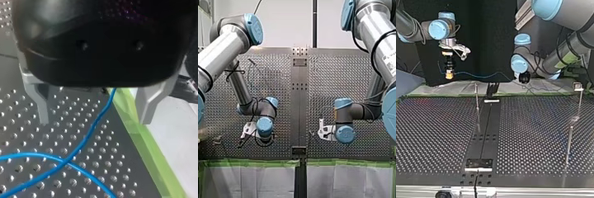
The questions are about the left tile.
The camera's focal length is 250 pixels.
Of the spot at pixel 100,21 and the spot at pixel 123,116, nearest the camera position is the spot at pixel 100,21.
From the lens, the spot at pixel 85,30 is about 74 mm away.
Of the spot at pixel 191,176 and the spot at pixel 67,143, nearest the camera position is the spot at pixel 67,143.
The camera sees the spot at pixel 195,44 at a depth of 705 mm.
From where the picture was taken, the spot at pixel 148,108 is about 157 mm away.
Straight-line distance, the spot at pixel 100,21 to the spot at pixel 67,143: 254 mm.
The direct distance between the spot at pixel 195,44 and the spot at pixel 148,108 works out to 611 mm.
